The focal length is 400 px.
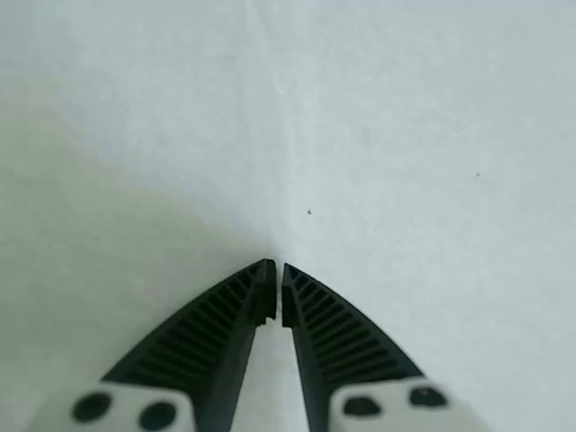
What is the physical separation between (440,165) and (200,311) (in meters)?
0.086

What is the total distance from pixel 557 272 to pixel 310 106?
104 millimetres

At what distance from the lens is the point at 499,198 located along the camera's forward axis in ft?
0.444

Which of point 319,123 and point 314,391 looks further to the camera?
point 319,123

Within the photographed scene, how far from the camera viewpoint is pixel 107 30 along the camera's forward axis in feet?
0.370

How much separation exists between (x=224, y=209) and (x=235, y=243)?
12 mm

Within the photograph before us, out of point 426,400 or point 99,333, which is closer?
point 426,400

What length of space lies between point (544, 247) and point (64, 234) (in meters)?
0.157

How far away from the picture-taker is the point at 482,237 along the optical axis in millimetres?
136

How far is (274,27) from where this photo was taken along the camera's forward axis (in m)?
0.117

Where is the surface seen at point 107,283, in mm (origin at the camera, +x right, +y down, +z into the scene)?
(-60, 21, 128)

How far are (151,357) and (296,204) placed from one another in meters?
0.061

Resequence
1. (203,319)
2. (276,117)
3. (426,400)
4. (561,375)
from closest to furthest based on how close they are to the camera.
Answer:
(426,400) → (203,319) → (276,117) → (561,375)

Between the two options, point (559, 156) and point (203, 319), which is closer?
point (203, 319)

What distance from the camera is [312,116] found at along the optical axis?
12.4 centimetres

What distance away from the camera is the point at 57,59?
113 mm

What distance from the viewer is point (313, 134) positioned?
0.125m

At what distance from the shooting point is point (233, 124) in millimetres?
122

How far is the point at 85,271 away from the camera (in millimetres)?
127

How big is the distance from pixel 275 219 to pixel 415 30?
0.071m

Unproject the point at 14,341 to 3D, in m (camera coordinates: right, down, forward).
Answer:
(-0.088, 0.039, 0.126)

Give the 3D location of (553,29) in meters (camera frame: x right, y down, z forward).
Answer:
(0.082, -0.060, 0.129)

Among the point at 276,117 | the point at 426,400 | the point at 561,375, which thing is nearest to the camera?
the point at 426,400
